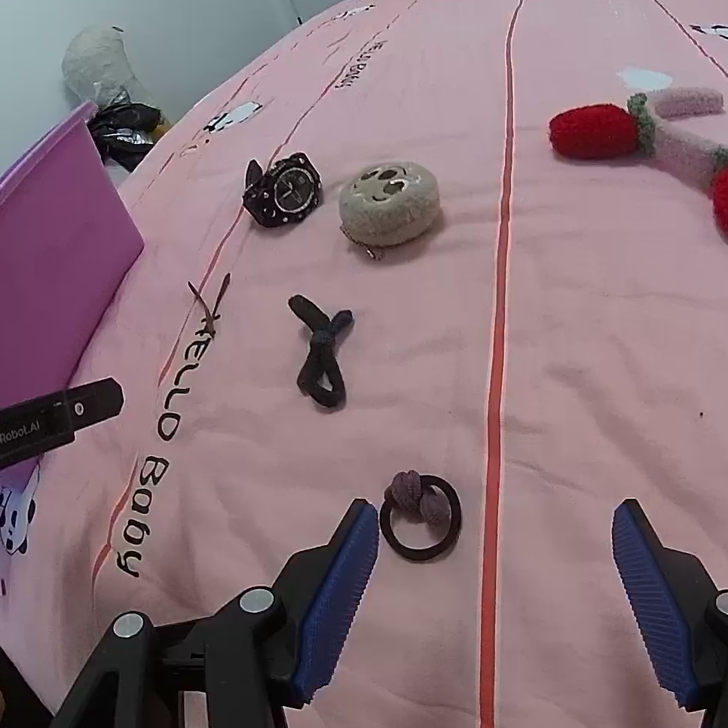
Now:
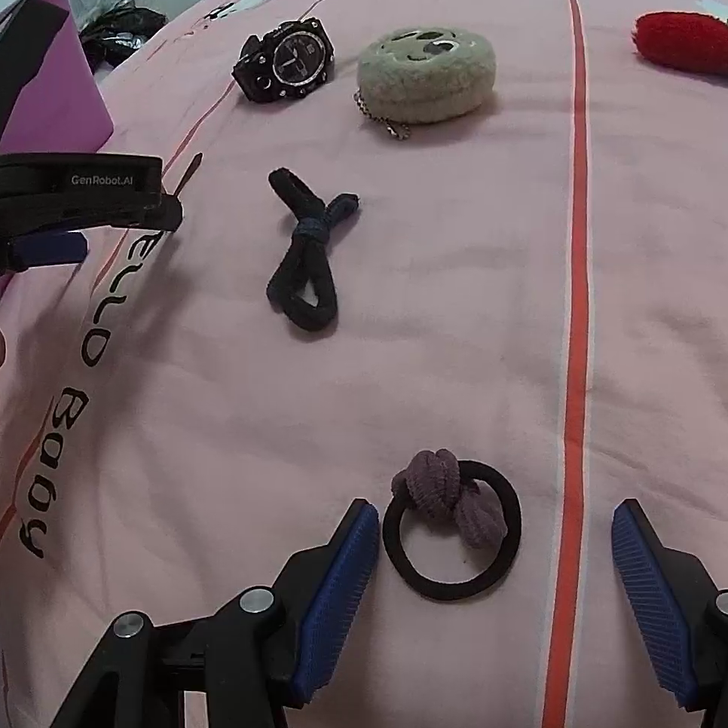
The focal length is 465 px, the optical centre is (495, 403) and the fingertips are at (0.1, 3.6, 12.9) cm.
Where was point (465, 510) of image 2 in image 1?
[425, 504]
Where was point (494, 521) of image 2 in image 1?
[443, 509]
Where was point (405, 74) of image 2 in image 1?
[372, 214]
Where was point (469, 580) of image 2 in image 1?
[431, 546]
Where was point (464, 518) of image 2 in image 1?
[424, 508]
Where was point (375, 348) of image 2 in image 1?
[371, 413]
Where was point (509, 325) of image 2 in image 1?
[453, 390]
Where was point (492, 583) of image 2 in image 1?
[446, 548]
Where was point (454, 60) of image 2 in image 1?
[406, 198]
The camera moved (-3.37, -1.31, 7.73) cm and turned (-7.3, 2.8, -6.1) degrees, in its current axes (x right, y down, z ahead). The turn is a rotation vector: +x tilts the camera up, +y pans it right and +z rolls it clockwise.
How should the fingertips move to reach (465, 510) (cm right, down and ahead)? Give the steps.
Match in image 1: (425, 504)
Lens distortion: small
Corrected for the turn = (425, 504) rotated by (7.3, -2.8, 6.1) degrees = (396, 435)
Parallax in y = 435 - 510 = -75 px
Pixels from centre = 435 - 403 = 32 px
Depth = (focal length * move down - pixels from centre * move ahead) / parallax = (465 * (-1.31) - 32 * 7.73) / (-75) = (-609.15 - 247.36) / (-75) = -856.51 / (-75) = 11.4 cm
Right of the camera = (x - centre x) * depth / focal length = (465 - 495) * 11.4 / 465 = -0.7 cm
Down from the camera = (y - centre y) * depth / focal length = (510 - 403) * 11.4 / 465 = 2.6 cm
Offset = (right, down, depth) - fingertips = (-0.7, 2.6, 11.4) - (0.1, 3.6, 12.9) = (-0.8, -1.0, -1.5) cm
Between the fingers? maybe
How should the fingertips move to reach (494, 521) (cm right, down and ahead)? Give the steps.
Match in image 1: (443, 509)
Lens distortion: small
Corrected for the turn = (443, 509) rotated by (7.3, -2.8, 6.1) degrees = (413, 442)
Parallax in x = 413 - 494 = -81 px
Pixels from centre = 413 - 495 = -82 px
Depth = (focal length * move right - pixels from centre * move ahead) / parallax = (465 * (-3.37) - (-82) * 7.73) / (-81) = (-1567.05 - (-633.86)) / (-81) = -933.19 / (-81) = 11.5 cm
Right of the camera = (x - centre x) * depth / focal length = (494 - 495) * 11.5 / 465 = 0.0 cm
Down from the camera = (y - centre y) * depth / focal length = (521 - 403) * 11.5 / 465 = 2.9 cm
Offset = (right, down, depth) - fingertips = (0.0, 2.9, 11.5) - (0.1, 3.6, 12.9) = (-0.1, -0.7, -1.4) cm
Between the fingers? yes
